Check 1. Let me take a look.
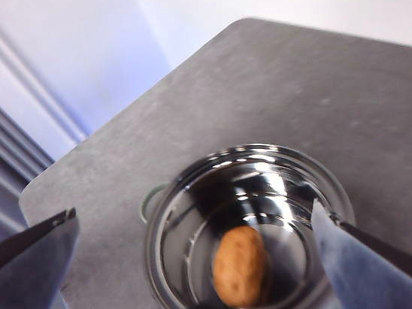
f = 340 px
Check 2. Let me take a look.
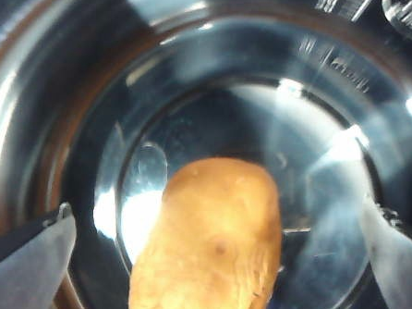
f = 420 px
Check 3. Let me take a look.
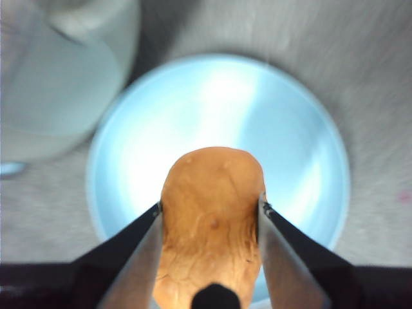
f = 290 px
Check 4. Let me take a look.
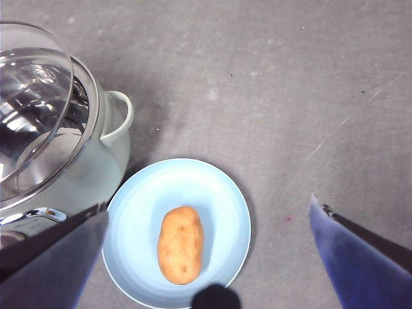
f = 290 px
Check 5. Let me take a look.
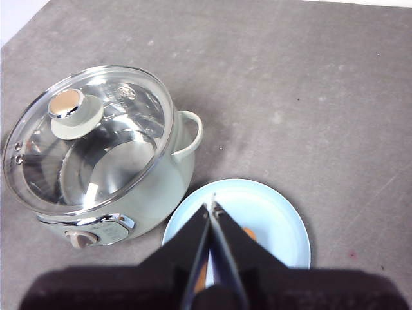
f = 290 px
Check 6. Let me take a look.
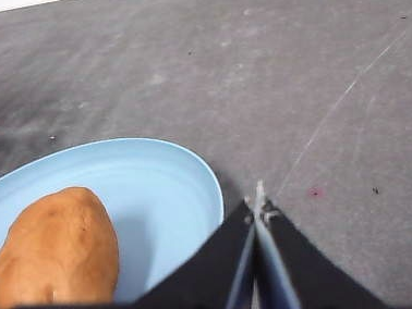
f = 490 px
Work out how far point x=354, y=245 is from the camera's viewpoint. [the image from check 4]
9.5 cm.
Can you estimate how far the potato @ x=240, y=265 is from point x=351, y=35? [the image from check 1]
60.6 cm.
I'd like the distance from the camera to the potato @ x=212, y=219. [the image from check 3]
11.7 cm.
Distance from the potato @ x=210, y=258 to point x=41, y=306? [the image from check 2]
5.6 cm.
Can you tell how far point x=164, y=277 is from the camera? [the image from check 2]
15.0 cm.
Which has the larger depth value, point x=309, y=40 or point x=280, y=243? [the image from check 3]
Point x=309, y=40.
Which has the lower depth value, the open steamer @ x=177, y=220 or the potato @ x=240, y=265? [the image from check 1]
The potato.
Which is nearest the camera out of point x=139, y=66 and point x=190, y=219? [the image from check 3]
Point x=190, y=219.
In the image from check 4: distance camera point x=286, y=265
38.4 cm.
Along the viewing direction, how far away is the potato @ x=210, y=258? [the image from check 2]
14.5 cm.
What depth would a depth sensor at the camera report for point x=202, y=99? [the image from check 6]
44.2 cm.
